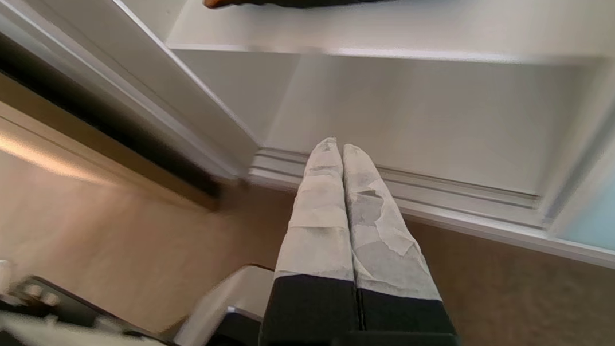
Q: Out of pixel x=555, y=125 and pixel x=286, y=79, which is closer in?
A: Pixel x=555, y=125
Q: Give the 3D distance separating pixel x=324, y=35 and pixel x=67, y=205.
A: 1505 mm
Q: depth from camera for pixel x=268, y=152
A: 1178 mm
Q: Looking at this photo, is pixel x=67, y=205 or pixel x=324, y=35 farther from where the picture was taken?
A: Pixel x=67, y=205
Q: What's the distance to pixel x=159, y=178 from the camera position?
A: 1017 mm
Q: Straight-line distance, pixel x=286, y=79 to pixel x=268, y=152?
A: 249 mm
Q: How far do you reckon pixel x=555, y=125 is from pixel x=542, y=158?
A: 94 mm
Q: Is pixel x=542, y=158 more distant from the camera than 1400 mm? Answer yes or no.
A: No
